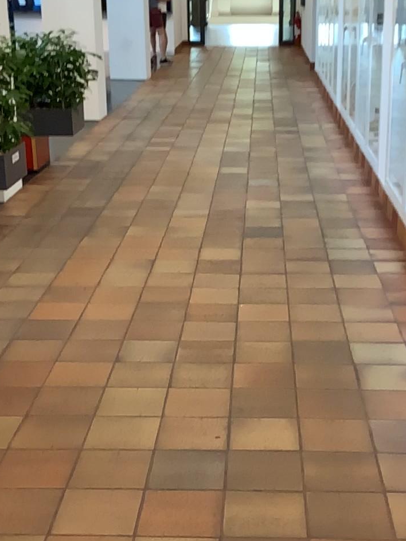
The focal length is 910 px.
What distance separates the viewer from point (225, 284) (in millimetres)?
4716

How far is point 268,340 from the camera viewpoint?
13.3ft

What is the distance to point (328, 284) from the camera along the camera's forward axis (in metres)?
4.69

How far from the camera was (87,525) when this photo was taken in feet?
9.00

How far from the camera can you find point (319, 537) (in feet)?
8.74

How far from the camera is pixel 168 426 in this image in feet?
10.9

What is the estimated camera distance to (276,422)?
3.35 metres

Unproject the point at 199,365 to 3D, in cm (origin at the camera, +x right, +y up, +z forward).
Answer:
(-1, -40, 383)

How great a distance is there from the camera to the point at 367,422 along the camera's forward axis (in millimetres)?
3332

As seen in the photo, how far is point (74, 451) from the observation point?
316cm
